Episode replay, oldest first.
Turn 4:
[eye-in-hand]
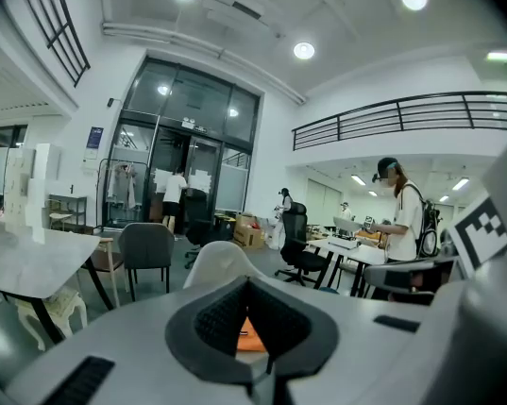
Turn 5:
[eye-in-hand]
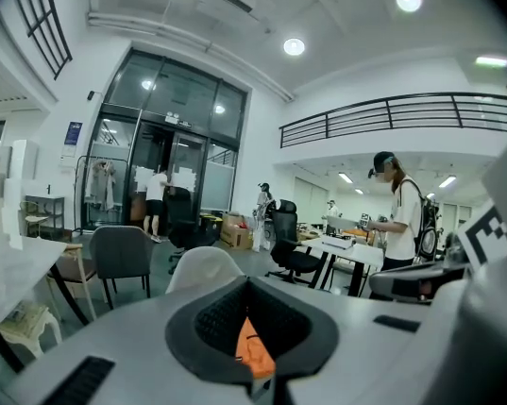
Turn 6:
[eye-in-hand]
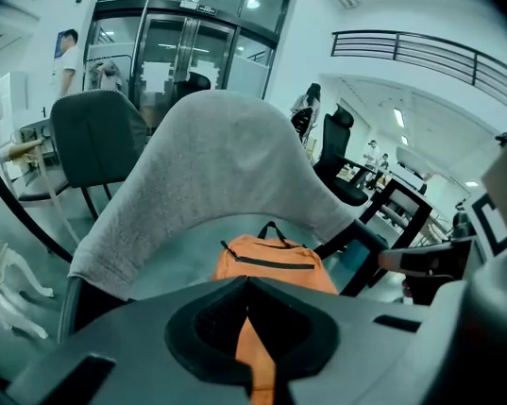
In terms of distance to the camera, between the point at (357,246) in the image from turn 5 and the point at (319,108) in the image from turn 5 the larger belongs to the point at (319,108) in the image from turn 5.
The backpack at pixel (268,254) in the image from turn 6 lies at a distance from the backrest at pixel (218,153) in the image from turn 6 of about 0.2 meters.
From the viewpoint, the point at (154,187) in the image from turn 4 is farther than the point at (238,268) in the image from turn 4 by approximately 2.0 meters.
